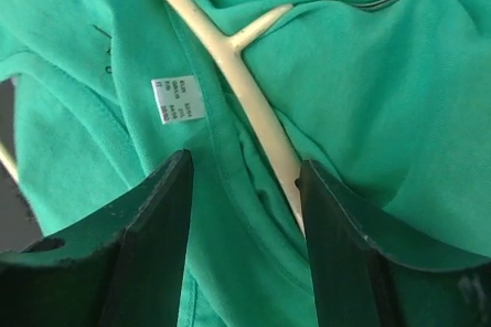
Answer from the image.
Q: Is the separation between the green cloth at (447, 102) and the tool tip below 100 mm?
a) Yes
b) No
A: a
